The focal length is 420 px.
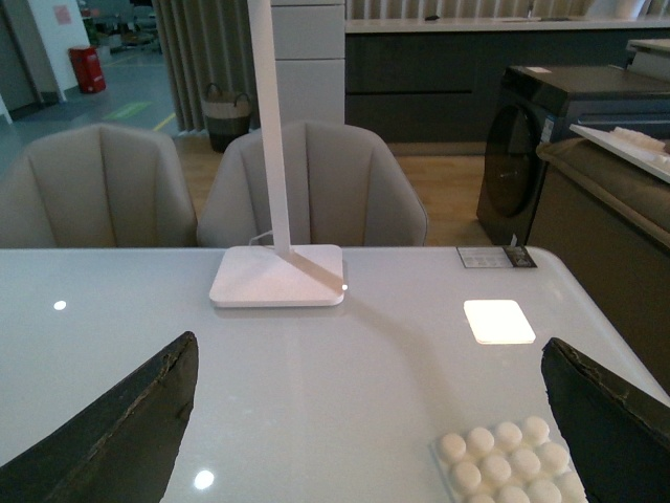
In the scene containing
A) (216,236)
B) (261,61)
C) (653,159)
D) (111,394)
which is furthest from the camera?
(653,159)

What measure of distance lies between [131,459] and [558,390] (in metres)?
0.089

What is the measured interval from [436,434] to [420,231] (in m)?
0.509

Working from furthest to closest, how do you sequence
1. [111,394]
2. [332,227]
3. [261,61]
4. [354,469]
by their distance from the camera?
[332,227], [261,61], [354,469], [111,394]

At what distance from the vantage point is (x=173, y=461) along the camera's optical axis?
8.8 centimetres

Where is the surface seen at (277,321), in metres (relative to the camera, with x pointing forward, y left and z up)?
(0.657, 0.090, -0.102)

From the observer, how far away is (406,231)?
0.923m

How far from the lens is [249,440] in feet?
1.582

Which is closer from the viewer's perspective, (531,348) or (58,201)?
(531,348)

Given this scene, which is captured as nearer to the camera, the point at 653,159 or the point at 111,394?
the point at 111,394

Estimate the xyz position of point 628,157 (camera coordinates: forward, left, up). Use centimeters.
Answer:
(128.6, -91.4, 30.7)

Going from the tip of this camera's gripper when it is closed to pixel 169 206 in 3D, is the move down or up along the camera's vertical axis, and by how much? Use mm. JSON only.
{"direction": "up", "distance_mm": 136}

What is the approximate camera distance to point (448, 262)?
0.797 meters

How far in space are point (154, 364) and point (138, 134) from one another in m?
1.009

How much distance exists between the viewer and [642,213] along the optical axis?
1.159 metres

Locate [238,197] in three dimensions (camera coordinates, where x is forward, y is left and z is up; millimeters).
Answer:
(888, 206, 125)

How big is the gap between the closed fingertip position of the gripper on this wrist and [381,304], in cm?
59.7

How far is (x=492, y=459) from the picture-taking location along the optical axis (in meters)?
0.446

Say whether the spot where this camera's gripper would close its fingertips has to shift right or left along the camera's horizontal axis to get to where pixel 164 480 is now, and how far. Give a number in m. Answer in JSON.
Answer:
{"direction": "left", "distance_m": 0.043}

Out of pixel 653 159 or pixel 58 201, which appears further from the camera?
pixel 653 159

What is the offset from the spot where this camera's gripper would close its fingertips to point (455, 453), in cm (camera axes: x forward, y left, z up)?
(34.9, -12.3, -19.1)

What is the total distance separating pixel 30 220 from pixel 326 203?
67.3cm

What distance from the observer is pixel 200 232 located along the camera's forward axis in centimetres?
90.0

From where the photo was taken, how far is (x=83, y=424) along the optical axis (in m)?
0.069

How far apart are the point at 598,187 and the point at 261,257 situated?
1.170 meters

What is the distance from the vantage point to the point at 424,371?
56.9 centimetres

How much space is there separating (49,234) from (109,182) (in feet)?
0.607
